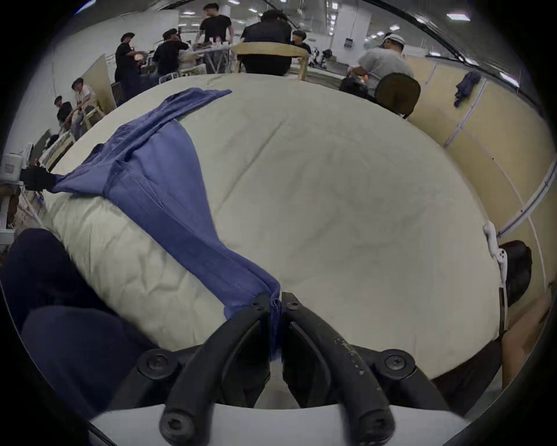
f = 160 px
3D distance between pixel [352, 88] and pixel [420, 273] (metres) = 1.79
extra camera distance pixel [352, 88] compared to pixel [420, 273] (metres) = 0.99
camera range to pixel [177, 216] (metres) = 0.15
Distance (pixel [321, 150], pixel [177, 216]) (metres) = 0.25
